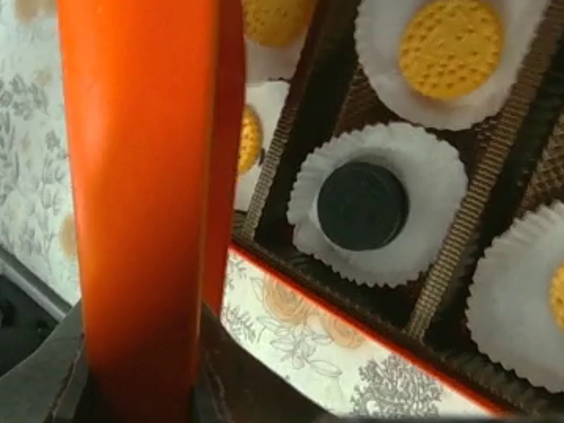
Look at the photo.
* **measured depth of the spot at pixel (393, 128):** 36cm
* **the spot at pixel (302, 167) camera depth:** 39cm
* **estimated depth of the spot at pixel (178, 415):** 10cm
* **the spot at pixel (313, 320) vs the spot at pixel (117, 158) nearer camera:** The spot at pixel (117, 158)
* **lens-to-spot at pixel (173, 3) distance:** 7cm
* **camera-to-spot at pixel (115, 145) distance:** 8cm
